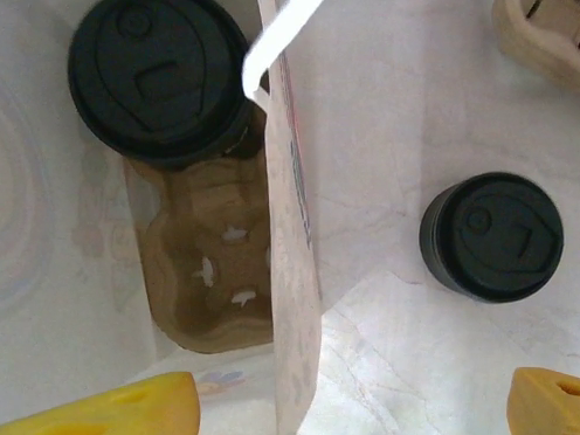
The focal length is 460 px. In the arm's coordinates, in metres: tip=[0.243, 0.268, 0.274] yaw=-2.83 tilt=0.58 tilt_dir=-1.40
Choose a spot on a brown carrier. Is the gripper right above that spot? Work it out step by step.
Brown carrier: at (205, 281)
Where the gripper would land: (321, 310)
Offset right in the picture ~ -0.083 m
Offset up in the picture ~ 0.024 m
Picture right, in the arm's axes = (cos(yaw), sin(yaw)) = (cos(-2.83), sin(-2.83)) = (-0.952, -0.307)
Picture up, in the arm's axes = (-sin(yaw), cos(yaw)) = (0.307, -0.952)
Move = offset right * picture right + offset up * picture up = -0.083 * (-0.952, -0.307) + 0.024 * (0.307, -0.952) = (0.086, 0.003) m
New position = tip + move = (0.243, 0.268) + (0.086, 0.003) = (0.329, 0.271) m
Length of the move = sqrt(0.086**2 + 0.003**2) = 0.086 m
Lined up (within 0.02 m)? 0.086 >= 0.02, so no
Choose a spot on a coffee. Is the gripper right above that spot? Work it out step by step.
Coffee: at (164, 70)
Where the gripper would land: (321, 310)
Offset right in the picture ~ -0.076 m
Offset up in the picture ~ 0.121 m
Picture right, in the arm's axes = (cos(yaw), sin(yaw)) = (cos(-2.83), sin(-2.83)) = (-0.952, -0.307)
Picture up, in the arm's axes = (-sin(yaw), cos(yaw)) = (0.307, -0.952)
Move = offset right * picture right + offset up * picture up = -0.076 * (-0.952, -0.307) + 0.121 * (0.307, -0.952) = (0.109, -0.092) m
New position = tip + move = (0.243, 0.268) + (0.109, -0.092) = (0.352, 0.176) m
Length of the move = sqrt(0.109**2 + (-0.092)**2) = 0.143 m
Lined up (within 0.02 m)? 0.143 >= 0.02, so no
